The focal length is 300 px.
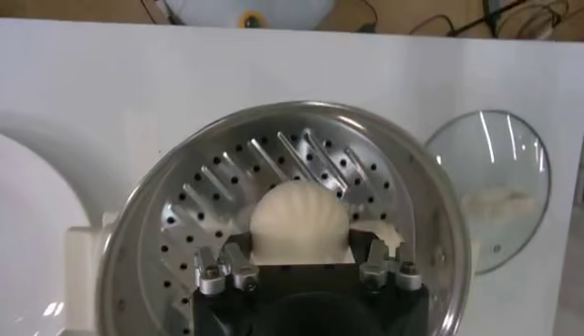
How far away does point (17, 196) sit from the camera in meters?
0.374

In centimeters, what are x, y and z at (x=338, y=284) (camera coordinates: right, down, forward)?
(2.3, 5.6, 15.1)

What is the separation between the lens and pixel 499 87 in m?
0.493

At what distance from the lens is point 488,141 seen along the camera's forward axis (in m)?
0.504

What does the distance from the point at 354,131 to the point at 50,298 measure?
450 mm

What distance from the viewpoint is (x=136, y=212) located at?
0.219 m

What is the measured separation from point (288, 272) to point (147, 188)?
116 mm

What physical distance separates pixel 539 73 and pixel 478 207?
0.262 meters

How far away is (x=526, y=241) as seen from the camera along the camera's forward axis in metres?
0.550

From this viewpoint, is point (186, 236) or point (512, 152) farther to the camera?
point (512, 152)

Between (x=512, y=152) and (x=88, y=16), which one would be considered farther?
(x=88, y=16)

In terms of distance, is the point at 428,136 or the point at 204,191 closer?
the point at 204,191

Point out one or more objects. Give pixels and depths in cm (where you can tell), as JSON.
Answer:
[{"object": "white plate", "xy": [32, 228], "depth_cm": 38.4}, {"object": "ridged cream bun", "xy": [300, 216]}, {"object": "glass lid", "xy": [497, 183]}]

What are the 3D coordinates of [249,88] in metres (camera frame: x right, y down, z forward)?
(-0.062, -0.118, 0.416)

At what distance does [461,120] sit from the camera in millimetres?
488

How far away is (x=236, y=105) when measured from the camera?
1.367 ft

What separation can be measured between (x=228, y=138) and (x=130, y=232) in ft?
0.362

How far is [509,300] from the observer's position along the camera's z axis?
57.0 centimetres
